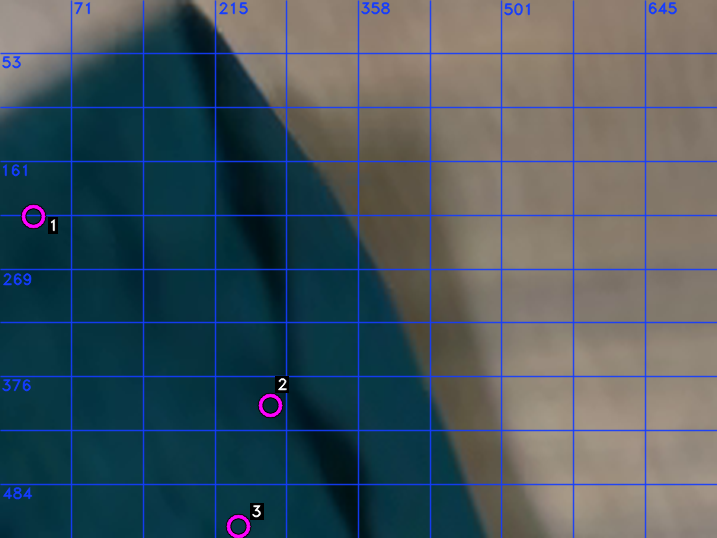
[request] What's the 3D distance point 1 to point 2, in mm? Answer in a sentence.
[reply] Between point 1 and point 2, the distance is 70mm.
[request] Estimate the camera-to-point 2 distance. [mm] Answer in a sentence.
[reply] Relative to the camera, point 2 sits at a depth of 204mm.
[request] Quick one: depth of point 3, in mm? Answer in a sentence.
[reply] Measured from the camera, point 3 is 199mm away.
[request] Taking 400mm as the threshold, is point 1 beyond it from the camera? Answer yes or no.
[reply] No
